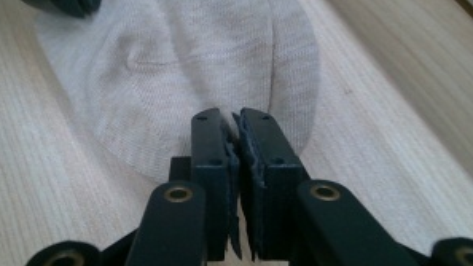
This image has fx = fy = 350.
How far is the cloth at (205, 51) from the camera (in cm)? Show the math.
Physical size ≈ 7.3 cm
Opposite edges: (74, 109), (302, 10)
Size in the image = sqrt((302 - 74)^2 + (109 - 10)^2) = 249 px
Depth = focal length * physical size / size in the image = 350 * 7.3 / 249 = 10.3 cm
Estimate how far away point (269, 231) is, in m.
0.07
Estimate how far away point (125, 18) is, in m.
0.10
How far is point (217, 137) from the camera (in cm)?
7.8
